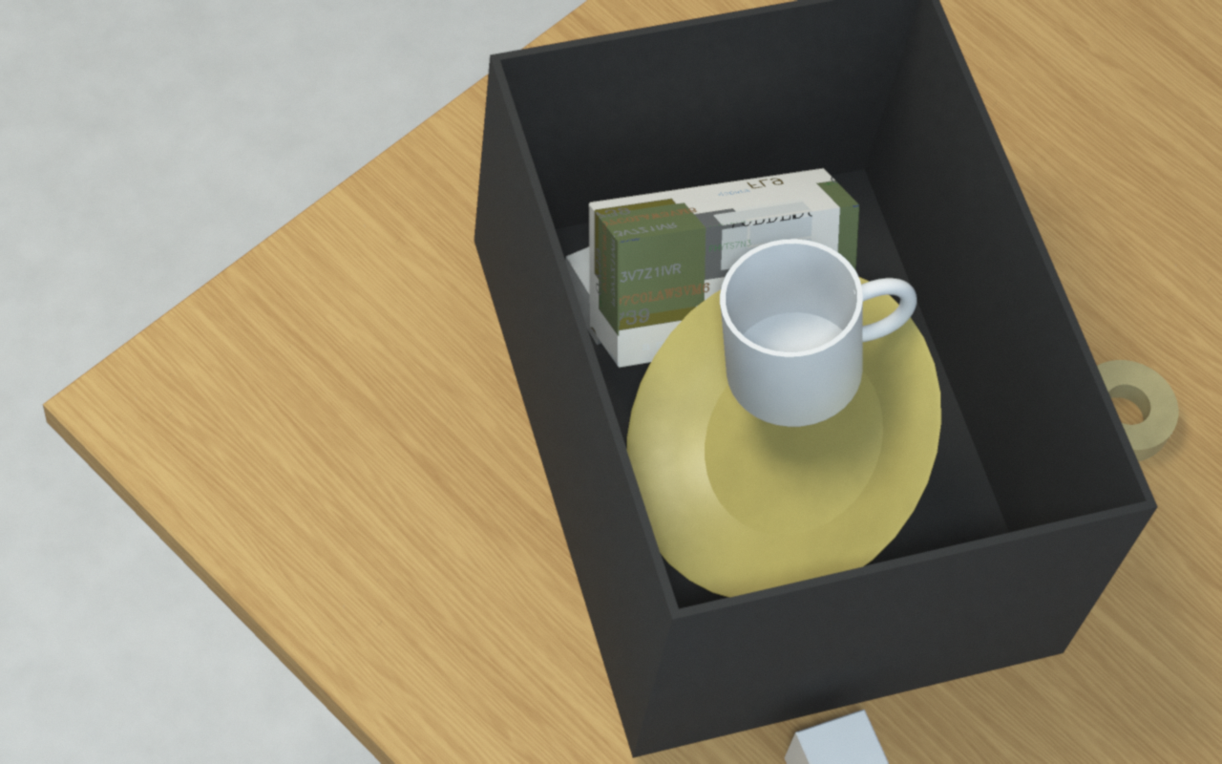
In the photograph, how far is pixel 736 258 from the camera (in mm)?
1632

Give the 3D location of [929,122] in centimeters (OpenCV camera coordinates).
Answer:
(21.5, -17.5, 167.5)

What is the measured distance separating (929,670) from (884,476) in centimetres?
14.0

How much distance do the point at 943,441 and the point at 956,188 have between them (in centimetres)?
18.1

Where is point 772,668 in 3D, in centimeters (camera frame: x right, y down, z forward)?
(9.9, 17.4, 151.1)

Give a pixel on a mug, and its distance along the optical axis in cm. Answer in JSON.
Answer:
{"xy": [797, 318], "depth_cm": 159.1}

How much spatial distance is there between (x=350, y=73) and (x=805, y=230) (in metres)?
1.318

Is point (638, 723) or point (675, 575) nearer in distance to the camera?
point (638, 723)

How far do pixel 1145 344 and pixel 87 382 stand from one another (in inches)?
29.23

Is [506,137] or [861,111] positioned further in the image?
[861,111]

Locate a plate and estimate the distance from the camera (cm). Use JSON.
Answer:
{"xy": [775, 479], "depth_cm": 159.6}

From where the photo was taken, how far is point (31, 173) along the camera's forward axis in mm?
2752

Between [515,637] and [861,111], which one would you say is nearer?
[515,637]

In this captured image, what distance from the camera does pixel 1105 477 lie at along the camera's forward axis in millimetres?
1510

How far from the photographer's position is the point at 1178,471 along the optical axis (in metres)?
1.725

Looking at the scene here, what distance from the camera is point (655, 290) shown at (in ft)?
5.326

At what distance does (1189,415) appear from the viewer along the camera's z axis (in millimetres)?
1747

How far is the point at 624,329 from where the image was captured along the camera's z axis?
1630 millimetres

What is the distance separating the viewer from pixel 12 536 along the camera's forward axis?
253.8 cm
